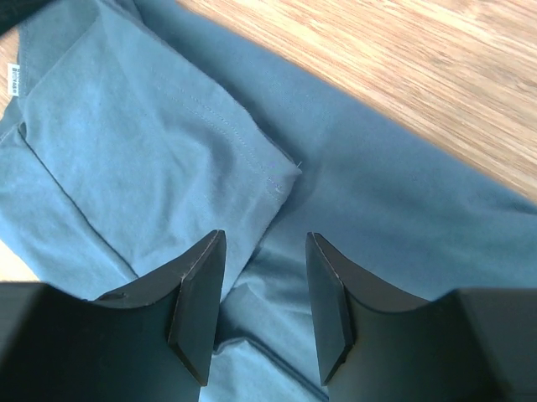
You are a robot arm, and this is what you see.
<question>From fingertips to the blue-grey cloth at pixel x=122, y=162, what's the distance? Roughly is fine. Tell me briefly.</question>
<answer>My estimate: 5 inches.</answer>
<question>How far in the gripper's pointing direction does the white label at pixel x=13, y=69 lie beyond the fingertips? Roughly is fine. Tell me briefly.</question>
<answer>Estimated 6 inches.</answer>
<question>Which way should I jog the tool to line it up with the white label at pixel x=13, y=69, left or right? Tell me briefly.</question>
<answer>Going by the photo, left.</answer>
